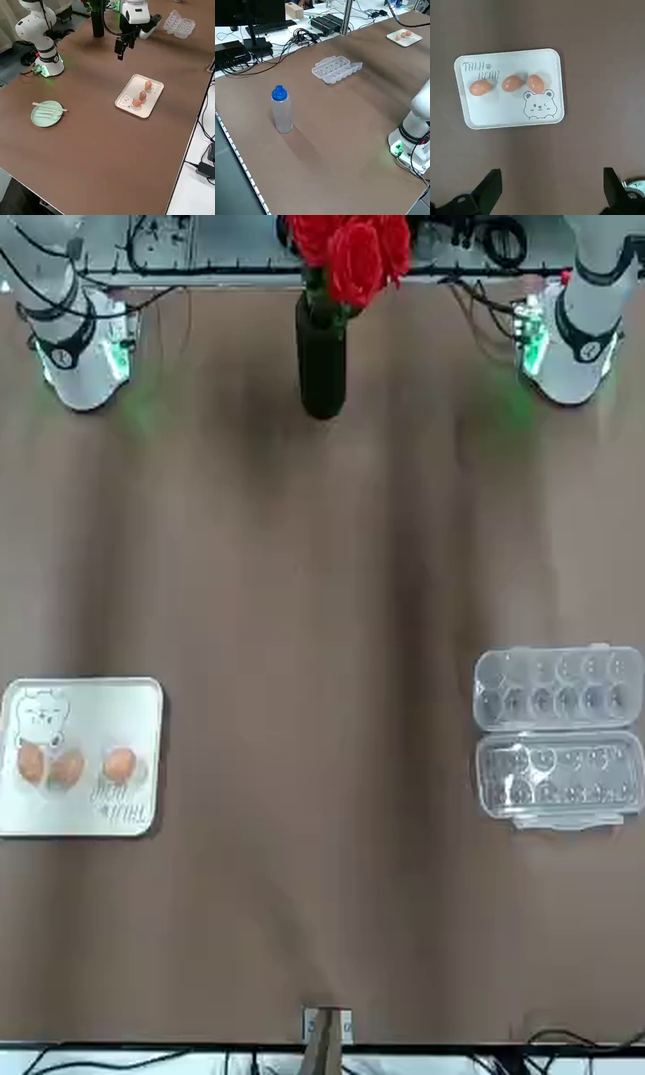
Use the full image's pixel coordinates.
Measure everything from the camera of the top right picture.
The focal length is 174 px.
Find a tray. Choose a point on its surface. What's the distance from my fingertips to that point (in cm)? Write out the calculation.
Where the fingertips would meet: pixel (554, 169), depth ≈ 15.6 cm
Tray: pixel (509, 114), depth ≈ 53.4 cm
Ahead = object depth - fingertip depth = 53.4 - 15.6 = 37.8 cm
Right of the fingertips ≈ -15.8 cm
Down from the fingertips ≈ -3.6 cm
Straight-line distance = sqrt(ahead^2 + right^2 + down^2) = sqrt(37.8^2 + (-15.8)^2 + (-3.6)^2) = 41.1 cm
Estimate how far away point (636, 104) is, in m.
0.531
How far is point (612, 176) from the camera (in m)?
0.120
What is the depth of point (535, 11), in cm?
47.8
